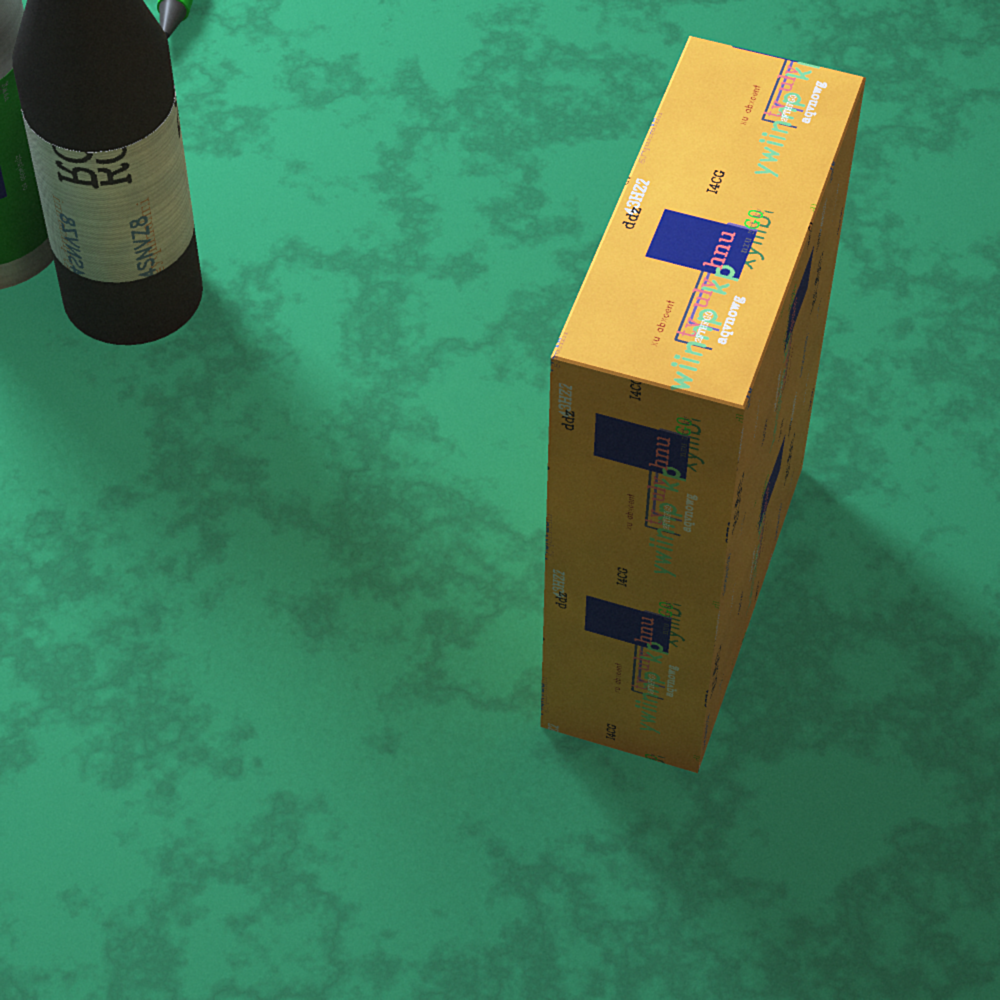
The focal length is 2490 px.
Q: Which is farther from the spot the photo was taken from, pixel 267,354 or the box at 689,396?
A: pixel 267,354
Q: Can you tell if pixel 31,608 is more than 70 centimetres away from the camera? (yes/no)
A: yes
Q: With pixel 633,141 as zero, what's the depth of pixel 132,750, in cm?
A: -18.9 centimetres
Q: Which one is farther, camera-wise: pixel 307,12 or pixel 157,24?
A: pixel 307,12
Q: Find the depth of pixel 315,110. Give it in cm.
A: 113.2 centimetres
